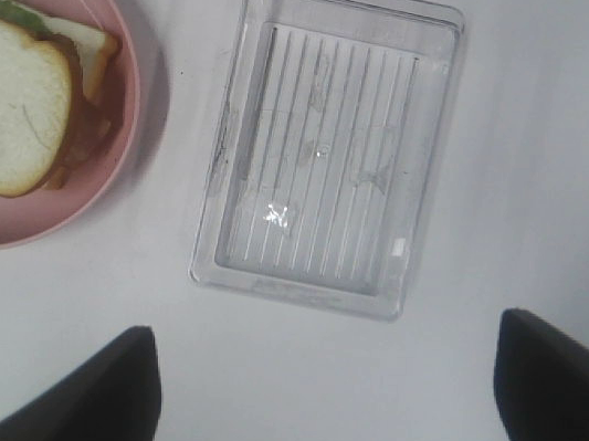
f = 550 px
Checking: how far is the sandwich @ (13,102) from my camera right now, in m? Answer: Maybe 0.321 m.
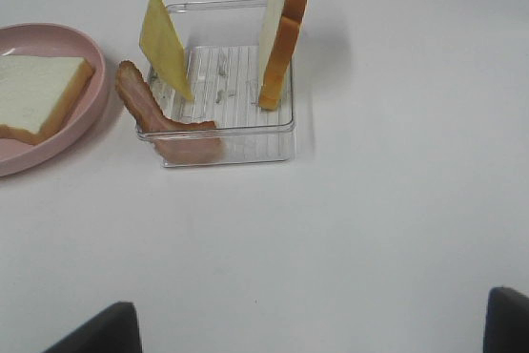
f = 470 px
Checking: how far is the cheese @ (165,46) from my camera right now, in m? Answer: Maybe 0.469 m.
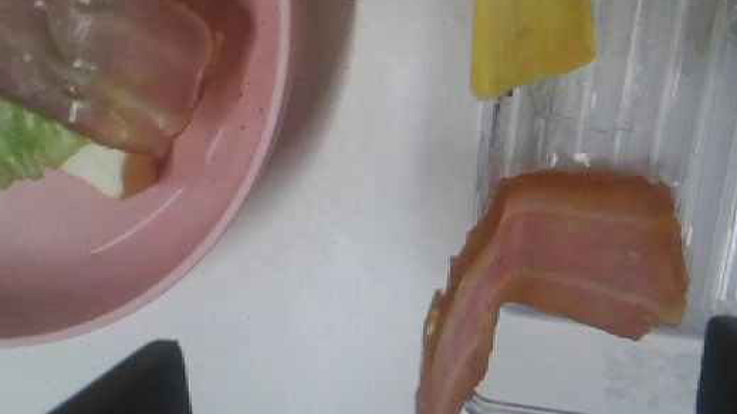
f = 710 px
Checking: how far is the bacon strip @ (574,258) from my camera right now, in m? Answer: Maybe 0.211 m.
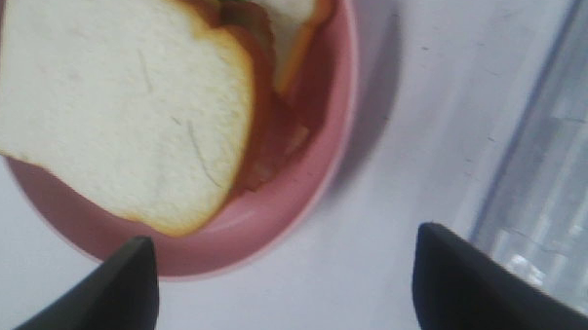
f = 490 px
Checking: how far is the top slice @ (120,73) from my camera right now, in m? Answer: Maybe 0.200 m.
